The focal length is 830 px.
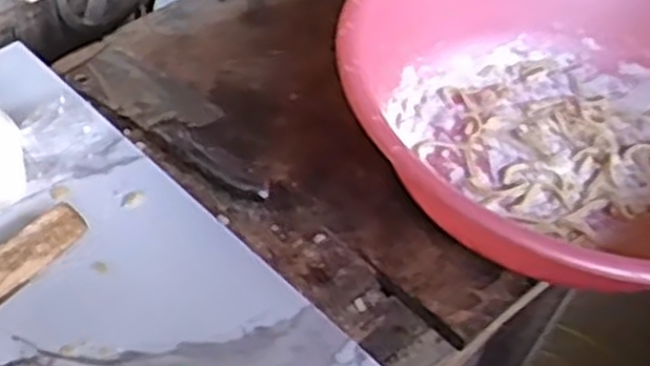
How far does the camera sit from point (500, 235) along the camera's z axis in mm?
599

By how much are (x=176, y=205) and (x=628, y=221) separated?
38.2 centimetres

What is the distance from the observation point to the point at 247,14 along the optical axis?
900 mm

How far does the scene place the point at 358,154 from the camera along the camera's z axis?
0.764 m

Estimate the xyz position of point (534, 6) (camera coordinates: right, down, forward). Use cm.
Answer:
(20.3, -17.5, 88.1)

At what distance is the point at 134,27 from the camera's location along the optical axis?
860mm

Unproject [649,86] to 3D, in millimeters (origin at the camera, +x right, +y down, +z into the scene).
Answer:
(307, -92, 873)

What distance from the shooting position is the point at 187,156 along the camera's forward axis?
731 mm

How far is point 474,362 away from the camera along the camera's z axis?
1.421 m

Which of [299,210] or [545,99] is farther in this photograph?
[545,99]

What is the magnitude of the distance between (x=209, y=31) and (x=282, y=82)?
0.342 ft

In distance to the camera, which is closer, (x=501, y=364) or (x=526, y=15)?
(x=526, y=15)

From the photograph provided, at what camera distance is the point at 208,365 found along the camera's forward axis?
0.598 metres

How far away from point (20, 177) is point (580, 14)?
22.29 inches

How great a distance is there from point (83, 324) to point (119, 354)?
38mm

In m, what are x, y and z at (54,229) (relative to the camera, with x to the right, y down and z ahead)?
(-0.213, 0.037, 0.634)

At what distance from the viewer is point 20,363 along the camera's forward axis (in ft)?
1.895

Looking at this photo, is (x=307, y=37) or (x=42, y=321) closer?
(x=42, y=321)

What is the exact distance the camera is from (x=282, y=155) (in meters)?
0.771

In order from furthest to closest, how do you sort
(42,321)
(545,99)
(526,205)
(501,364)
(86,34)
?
(501,364), (86,34), (545,99), (526,205), (42,321)

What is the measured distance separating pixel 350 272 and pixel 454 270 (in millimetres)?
85

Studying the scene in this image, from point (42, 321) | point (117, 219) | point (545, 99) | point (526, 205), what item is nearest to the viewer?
point (42, 321)

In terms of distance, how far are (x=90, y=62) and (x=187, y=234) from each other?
0.236 metres
